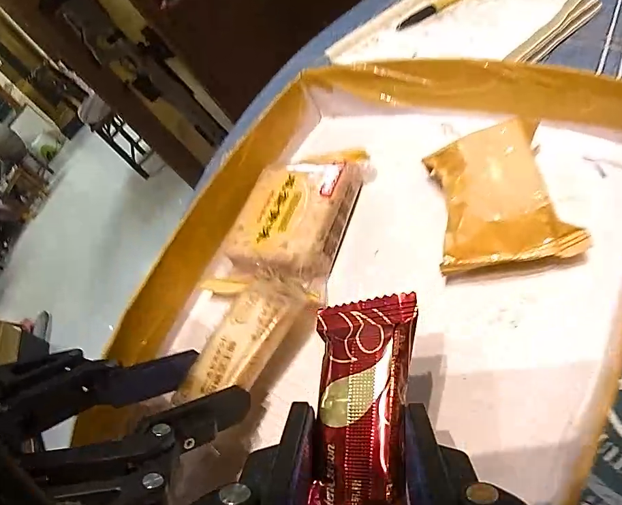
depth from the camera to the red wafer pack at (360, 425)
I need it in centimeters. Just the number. 10.8
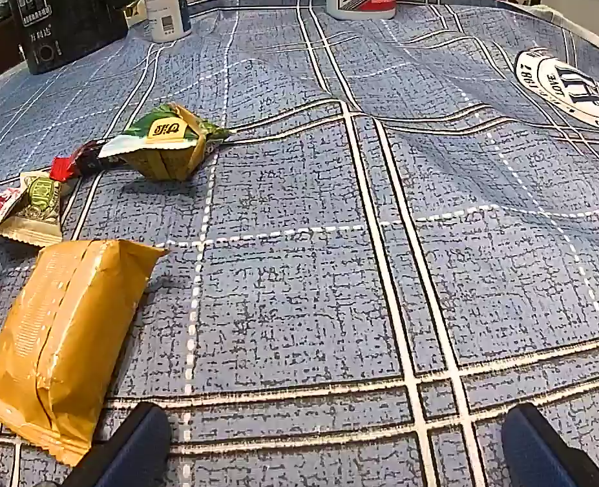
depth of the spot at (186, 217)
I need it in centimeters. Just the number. 17.5
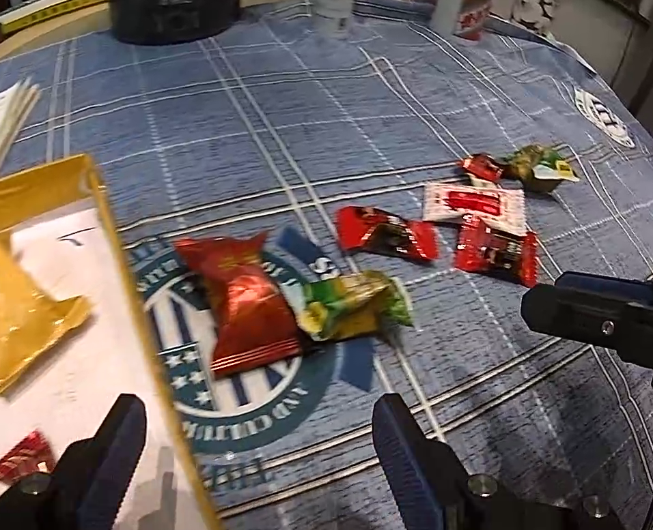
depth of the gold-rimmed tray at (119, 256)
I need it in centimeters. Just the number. 17.3
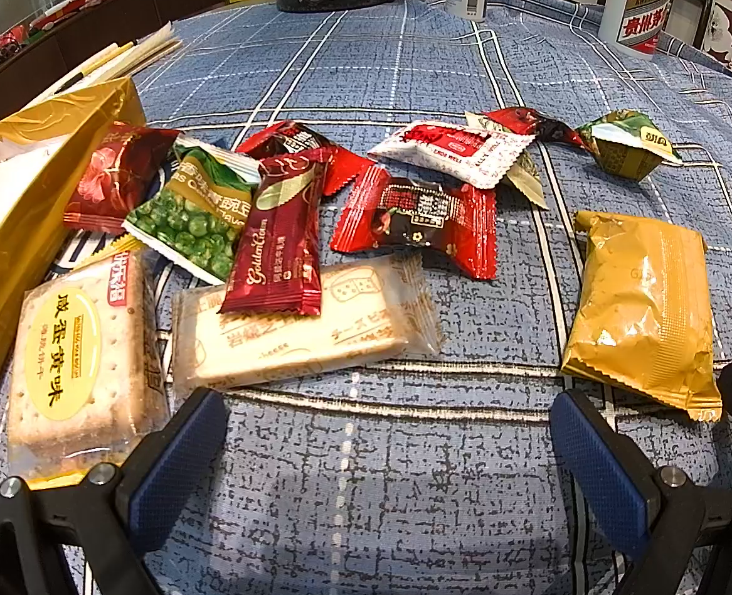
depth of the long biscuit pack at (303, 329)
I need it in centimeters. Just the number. 11.9
